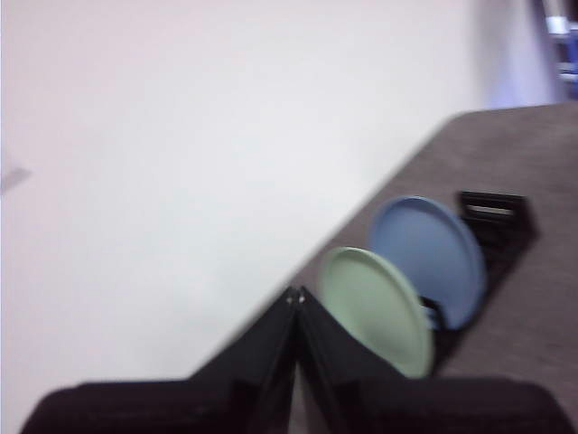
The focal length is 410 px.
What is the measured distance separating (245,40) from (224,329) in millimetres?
574

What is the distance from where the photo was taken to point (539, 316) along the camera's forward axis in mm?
539

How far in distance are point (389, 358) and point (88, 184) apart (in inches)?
21.16

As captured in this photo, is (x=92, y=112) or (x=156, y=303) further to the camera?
(x=156, y=303)

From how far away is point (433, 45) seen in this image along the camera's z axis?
1.10 meters

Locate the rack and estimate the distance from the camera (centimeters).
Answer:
(497, 221), 66.2 centimeters

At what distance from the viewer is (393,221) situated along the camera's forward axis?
633 mm

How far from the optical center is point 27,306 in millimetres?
646

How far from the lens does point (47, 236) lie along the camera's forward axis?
0.65 m

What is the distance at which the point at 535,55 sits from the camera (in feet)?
4.63

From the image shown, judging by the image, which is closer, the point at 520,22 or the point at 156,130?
the point at 156,130

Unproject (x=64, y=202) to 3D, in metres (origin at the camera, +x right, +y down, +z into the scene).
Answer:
(-0.368, -0.025, 0.657)

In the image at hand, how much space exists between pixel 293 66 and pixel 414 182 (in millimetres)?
374

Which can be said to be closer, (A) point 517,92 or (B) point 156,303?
(B) point 156,303

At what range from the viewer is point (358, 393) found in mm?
58

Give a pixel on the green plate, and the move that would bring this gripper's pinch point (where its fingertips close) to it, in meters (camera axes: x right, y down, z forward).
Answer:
(379, 312), offset (0.112, 0.099, 0.414)

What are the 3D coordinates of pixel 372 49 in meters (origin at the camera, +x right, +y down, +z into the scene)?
(0.182, -0.400, 0.978)

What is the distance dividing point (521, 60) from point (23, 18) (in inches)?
55.20

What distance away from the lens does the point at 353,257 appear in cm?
55.2
